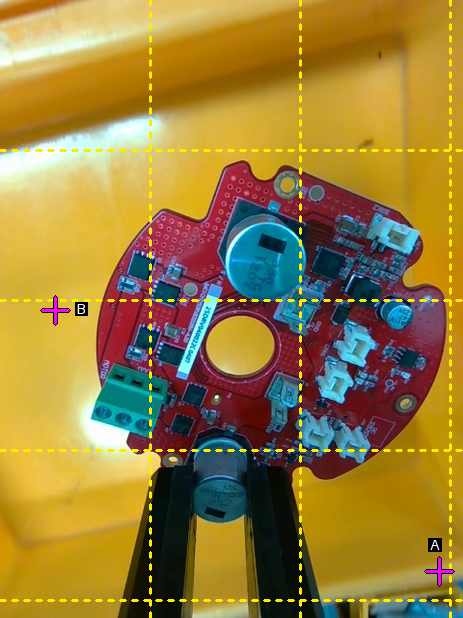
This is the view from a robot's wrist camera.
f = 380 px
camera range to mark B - 0.210 meters
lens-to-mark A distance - 0.212 meters
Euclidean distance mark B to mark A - 0.261 meters
